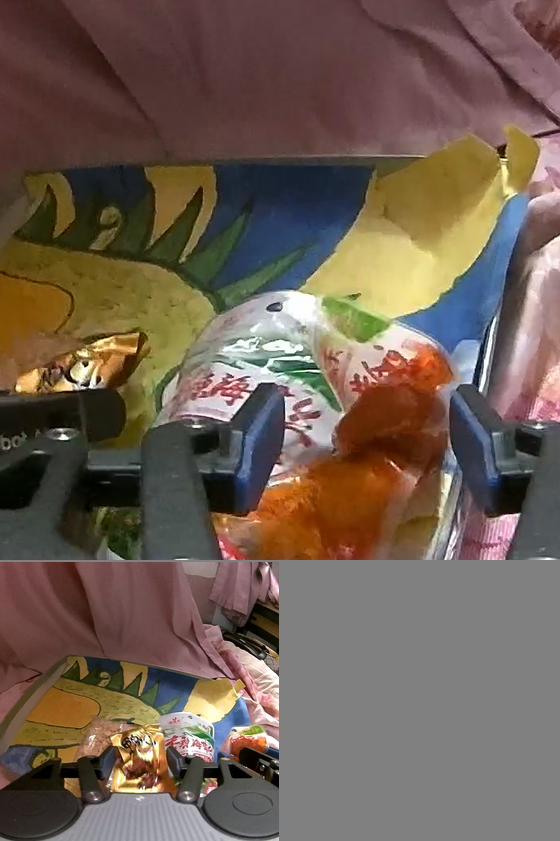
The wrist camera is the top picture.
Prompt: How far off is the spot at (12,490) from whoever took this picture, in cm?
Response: about 9 cm

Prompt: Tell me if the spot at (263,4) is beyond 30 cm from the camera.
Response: yep

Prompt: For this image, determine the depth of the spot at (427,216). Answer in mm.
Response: about 301 mm

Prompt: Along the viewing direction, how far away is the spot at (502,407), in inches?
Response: about 8 in

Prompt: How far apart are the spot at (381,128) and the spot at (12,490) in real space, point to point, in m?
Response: about 0.39 m

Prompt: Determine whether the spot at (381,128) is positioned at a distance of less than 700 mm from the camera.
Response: yep

